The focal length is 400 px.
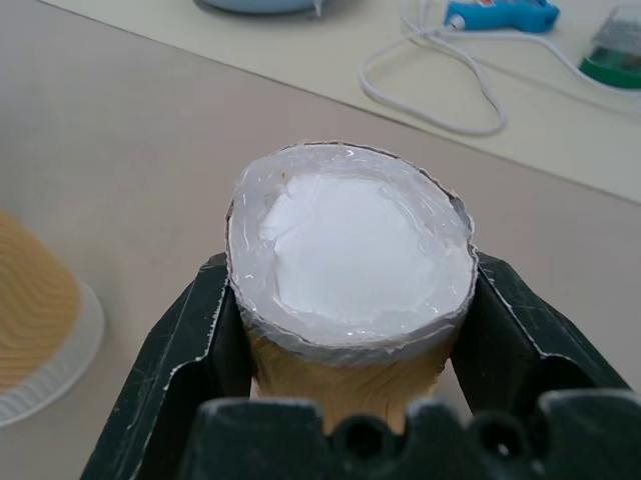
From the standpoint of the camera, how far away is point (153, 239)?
211 mm

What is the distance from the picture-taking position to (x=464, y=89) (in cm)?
33.1

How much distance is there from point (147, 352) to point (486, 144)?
0.278 m

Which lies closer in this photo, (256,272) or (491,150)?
(256,272)

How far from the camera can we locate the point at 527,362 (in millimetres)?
61

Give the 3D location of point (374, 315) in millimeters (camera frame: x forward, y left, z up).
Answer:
(66, -10, -13)

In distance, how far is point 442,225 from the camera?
0.080 meters

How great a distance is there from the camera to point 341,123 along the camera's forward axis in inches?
11.49

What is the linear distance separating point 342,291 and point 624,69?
1.281 feet

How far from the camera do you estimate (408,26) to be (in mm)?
409

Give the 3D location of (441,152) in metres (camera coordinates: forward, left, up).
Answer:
(0.273, -0.087, 0.060)

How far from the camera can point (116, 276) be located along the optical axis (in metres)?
0.195

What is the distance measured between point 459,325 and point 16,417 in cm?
17.0

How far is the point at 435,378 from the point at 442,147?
0.742ft

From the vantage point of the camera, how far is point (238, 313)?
0.256 ft

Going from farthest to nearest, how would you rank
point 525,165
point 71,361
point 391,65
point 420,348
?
1. point 391,65
2. point 525,165
3. point 71,361
4. point 420,348

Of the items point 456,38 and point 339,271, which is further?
point 456,38

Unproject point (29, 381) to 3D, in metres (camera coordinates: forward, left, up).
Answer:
(0.146, 0.107, -0.054)

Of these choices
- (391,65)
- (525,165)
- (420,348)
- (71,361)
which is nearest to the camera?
(420,348)

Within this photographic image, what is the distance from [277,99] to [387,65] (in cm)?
11.2

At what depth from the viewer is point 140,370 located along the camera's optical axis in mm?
59

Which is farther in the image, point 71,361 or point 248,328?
point 71,361

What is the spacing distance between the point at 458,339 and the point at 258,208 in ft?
0.163
